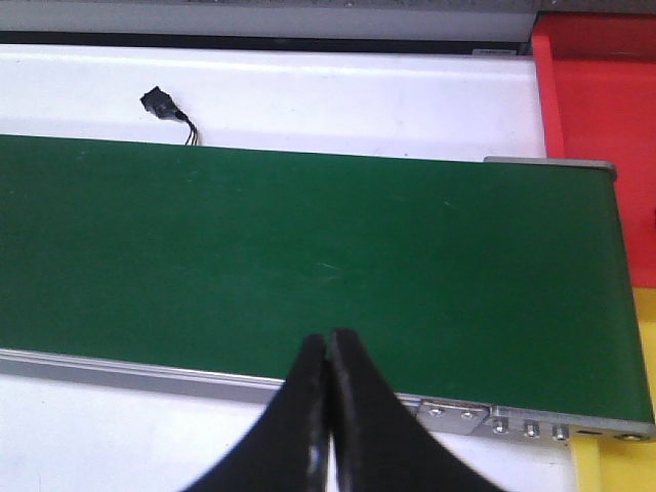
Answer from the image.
1. distance from point column 347, row 416 to point column 295, row 105 (metres)? Tell me briefly.
About 0.39 m.
2. What's the length of the vector from point column 463, row 62 to point column 300, row 99 (metres)? Tell me briefly.
About 0.15 m apart.
3. farther from camera: point column 124, row 370 or point column 295, row 105? Tell me briefly.
It's point column 295, row 105.
4. Distance from point column 124, row 370 to point column 556, row 89 (metres)? Tell me briefly.
Around 0.36 m.
5. Is it the case that point column 463, row 62 lies farther from the camera than point column 556, row 89?
Yes.
6. Is point column 300, row 99 less than 0.2 m away from where the picture was taken?
No.
7. How far does point column 155, row 70 lie from the point of view of this shot (metres)? Tell me briefly.
0.48 m, roughly.
